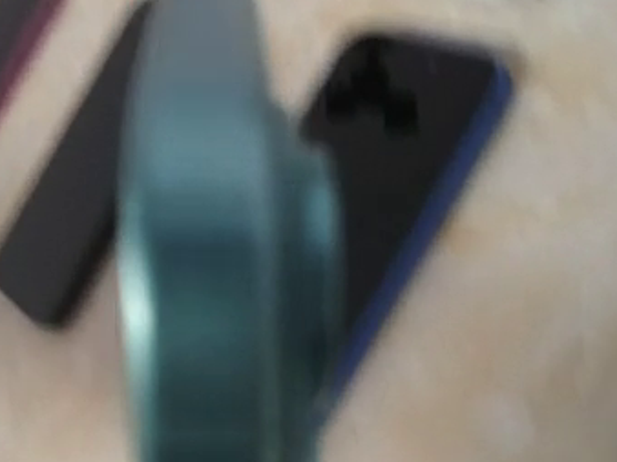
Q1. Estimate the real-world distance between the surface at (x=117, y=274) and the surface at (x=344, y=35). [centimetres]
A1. 12.2

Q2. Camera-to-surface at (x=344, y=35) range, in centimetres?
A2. 32.2

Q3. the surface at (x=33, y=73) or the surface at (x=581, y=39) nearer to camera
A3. surface at (x=581, y=39)

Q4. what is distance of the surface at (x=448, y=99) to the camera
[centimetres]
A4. 26.7

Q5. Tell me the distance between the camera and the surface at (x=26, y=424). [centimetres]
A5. 34.5

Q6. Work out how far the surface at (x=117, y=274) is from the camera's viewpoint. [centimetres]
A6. 34.7

